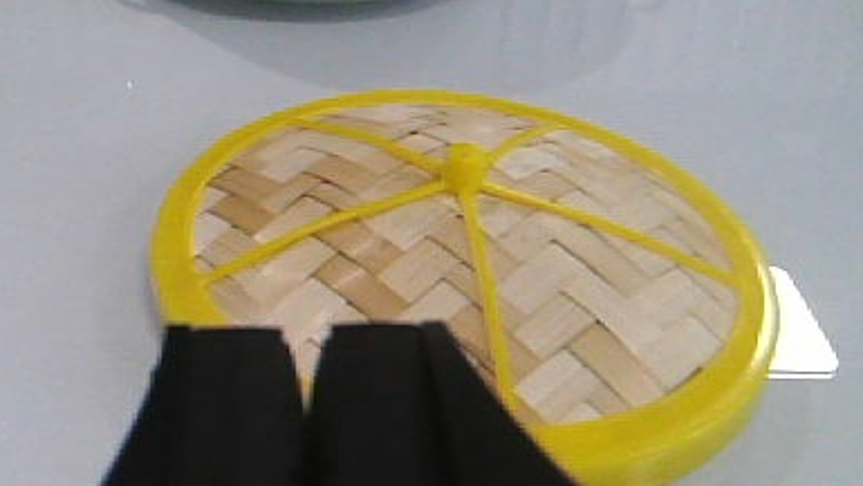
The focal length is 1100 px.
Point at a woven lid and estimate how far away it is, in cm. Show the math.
Position in the image: (599, 285)
Opposite edges: (205, 156), (763, 377)
Apparent size = √((763 - 205)² + (377 - 156)²) = 600 px
Physical size ≈ 21.5 cm
Depth = focal length · physical size / apparent size = 1100 · 21.5 / 600 = 39.4 cm
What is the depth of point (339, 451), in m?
0.09
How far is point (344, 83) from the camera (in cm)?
54.4
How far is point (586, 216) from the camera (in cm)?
38.4
